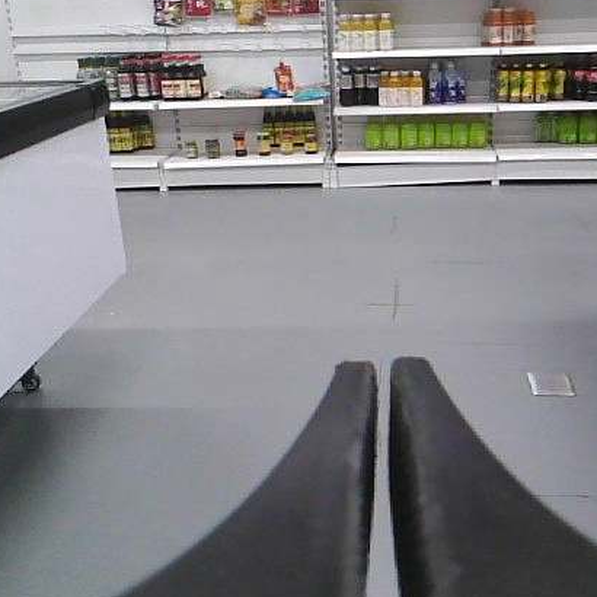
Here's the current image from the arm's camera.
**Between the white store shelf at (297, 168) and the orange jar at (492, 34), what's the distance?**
127.0 cm.

